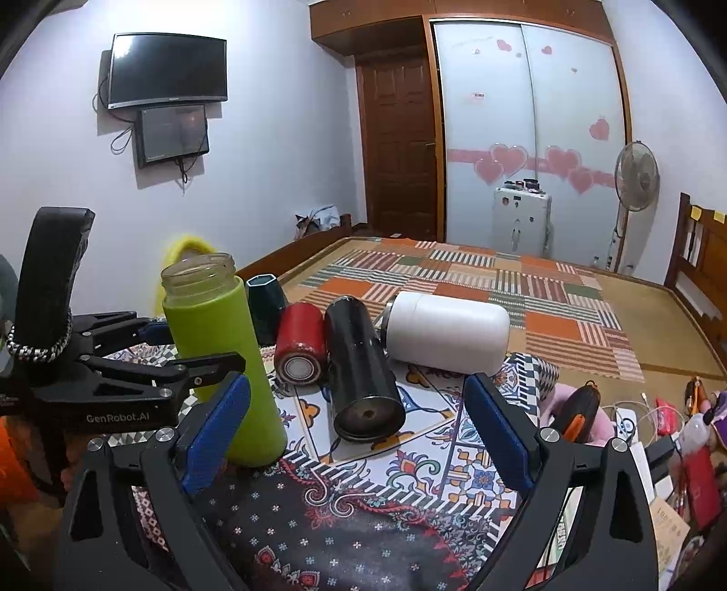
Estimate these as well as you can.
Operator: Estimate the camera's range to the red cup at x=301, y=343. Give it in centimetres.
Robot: I'd estimate 29.7 centimetres.
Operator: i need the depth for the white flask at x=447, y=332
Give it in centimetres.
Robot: It's roughly 27.7 centimetres from the lens.
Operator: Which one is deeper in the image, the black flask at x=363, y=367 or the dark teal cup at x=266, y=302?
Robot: The dark teal cup lies farther out.
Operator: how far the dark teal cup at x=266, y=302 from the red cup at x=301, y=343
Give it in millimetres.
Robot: Approximately 116 millimetres.
